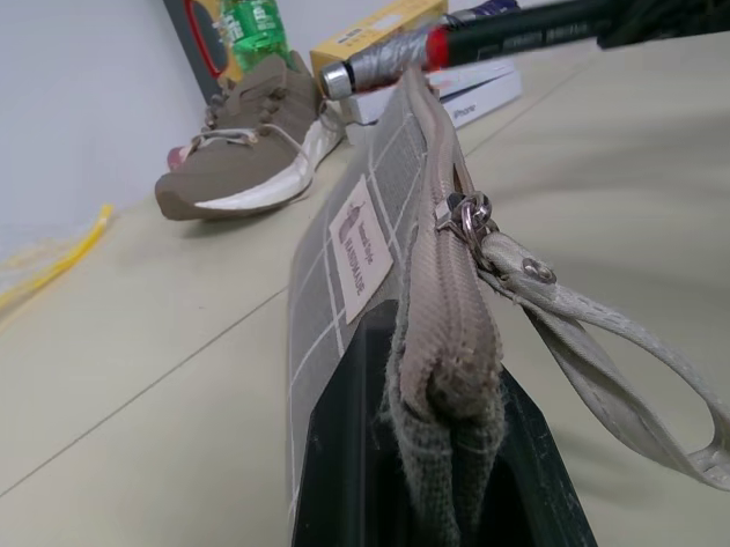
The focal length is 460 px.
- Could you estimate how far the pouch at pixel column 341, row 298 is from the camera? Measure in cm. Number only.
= 14.0
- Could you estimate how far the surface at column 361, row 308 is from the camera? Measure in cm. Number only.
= 12.6
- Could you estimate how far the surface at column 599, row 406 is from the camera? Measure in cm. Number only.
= 8.6
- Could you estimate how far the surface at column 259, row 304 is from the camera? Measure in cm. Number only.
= 28.1
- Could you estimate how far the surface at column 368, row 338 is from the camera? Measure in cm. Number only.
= 7.7
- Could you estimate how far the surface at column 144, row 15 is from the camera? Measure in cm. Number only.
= 76.7
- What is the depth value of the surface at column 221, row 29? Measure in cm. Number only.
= 47.8
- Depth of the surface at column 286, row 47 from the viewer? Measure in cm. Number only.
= 47.4
